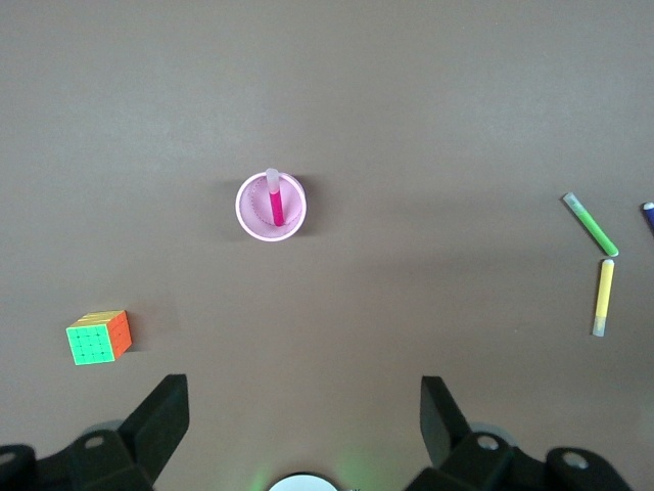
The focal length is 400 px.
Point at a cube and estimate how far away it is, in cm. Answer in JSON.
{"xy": [98, 338], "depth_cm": 57.5}
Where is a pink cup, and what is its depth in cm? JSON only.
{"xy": [252, 198], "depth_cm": 58.4}
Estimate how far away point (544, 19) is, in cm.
55.8
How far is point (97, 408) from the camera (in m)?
0.663
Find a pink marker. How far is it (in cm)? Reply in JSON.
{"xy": [271, 173], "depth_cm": 48.3}
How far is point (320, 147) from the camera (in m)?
0.586
